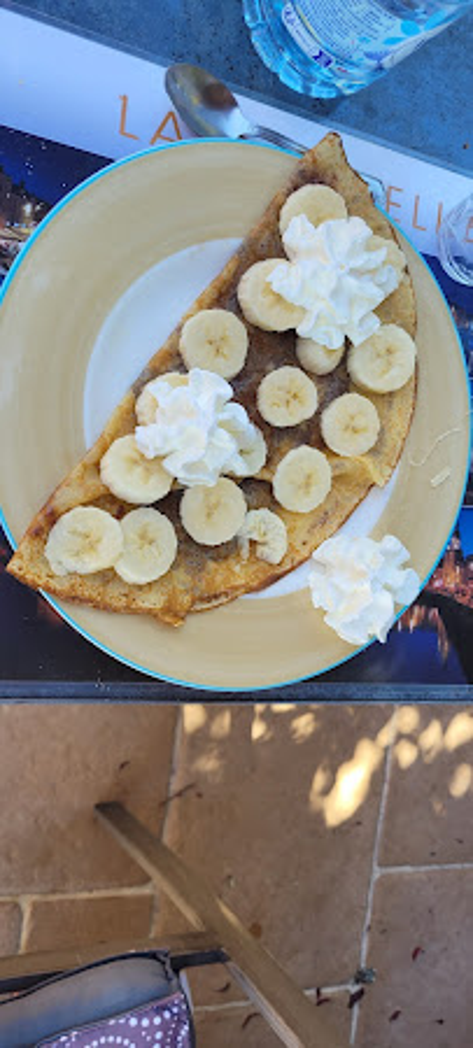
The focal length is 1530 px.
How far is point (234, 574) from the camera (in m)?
0.81
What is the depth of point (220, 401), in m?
0.78
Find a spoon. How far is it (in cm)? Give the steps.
Position in the image: (229, 115)
Endpoints: (166, 80), (385, 201)
Size in pixels = √((385 − 166)² + (201 − 80)²) = 250 px
True size ≈ 12.9 cm
Distance = focal length × true size / size in pixels = 1530 × 12.9 / 250 = 78.9 cm
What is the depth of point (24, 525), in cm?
75.8
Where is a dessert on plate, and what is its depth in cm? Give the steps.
Position in the image: (248, 418)
Endpoints: (103, 609), (387, 222)
Size in pixels = √((387 − 103)² + (609 − 222)²) = 480 px
True size ≈ 25.0 cm
Distance = focal length × true size / size in pixels = 1530 × 25.0 / 480 = 79.7 cm
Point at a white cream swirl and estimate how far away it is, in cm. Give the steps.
Position in the image: (334, 278)
Endpoints: (304, 215), (357, 343)
Size in pixels = √((357 − 304)² + (343 − 215)²) = 139 px
True size ≈ 7.2 cm
Distance = focal length × true size / size in pixels = 1530 × 7.2 / 139 = 79.3 cm
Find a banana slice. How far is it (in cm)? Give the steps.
Position in the image: (145, 546)
Endpoints: (138, 585), (152, 511)
Size in pixels = √((152 − 138)² + (585 − 511)²) = 75 px
True size ≈ 3.8 cm
Distance = focal length × true size / size in pixels = 1530 × 3.8 / 75 = 77.5 cm
